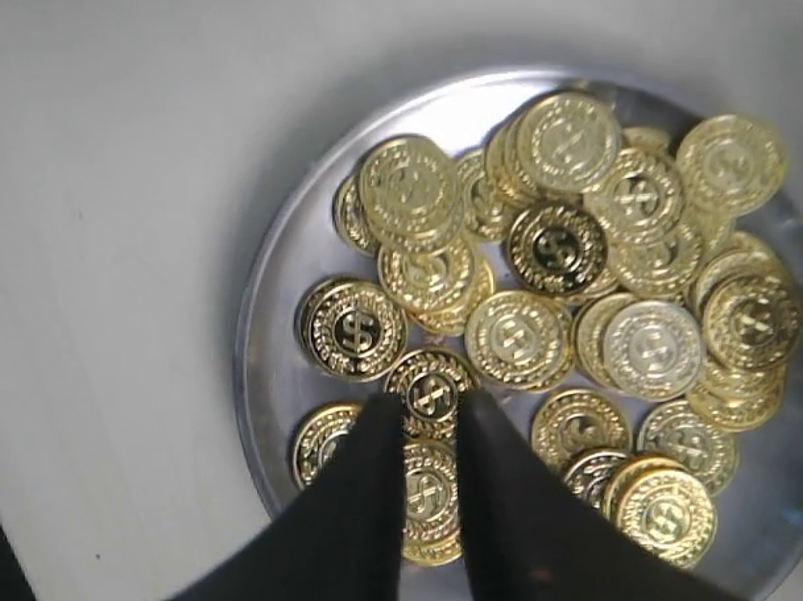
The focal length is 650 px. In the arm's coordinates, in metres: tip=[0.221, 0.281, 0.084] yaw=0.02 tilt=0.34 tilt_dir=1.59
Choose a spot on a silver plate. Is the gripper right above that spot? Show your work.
Silver plate: pixel (774, 505)
Where the gripper would land: (419, 350)
Offset right in the image ≈ 0.119 m
Offset up in the image ≈ -0.047 m
Image right, in the arm's axes = (cos(yaw), sin(yaw)) = (cos(0.02), sin(0.02)) = (1.000, 0.020)
Image up, in the arm's axes = (-sin(yaw), cos(yaw)) = (-0.020, 1.000)
Move = offset right × image right + offset up × image up = 0.119 × (1.000, 0.020) + (-0.047) × (-0.020, 1.000) = (0.120, -0.045) m
Goal = tip + move = (0.221, 0.281) + (0.120, -0.045) = (0.341, 0.236) m
Length of the move = √(0.120² + (-0.045)²) = 0.128 m
Lined up (within 0.02 m)? 0.128 ≥ 0.02, so no
